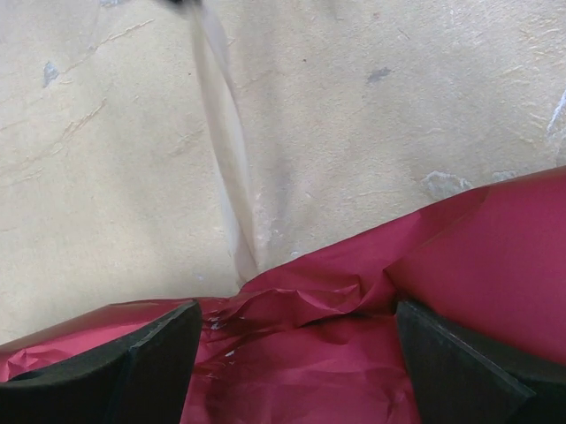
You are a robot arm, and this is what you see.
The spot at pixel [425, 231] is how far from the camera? 14.9 centimetres
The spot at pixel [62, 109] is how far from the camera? 27.0 centimetres
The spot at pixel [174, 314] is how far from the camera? 12.4 centimetres
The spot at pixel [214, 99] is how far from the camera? 21.4 centimetres
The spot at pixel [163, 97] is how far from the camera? 23.1 centimetres
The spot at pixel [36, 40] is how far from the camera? 28.8 centimetres
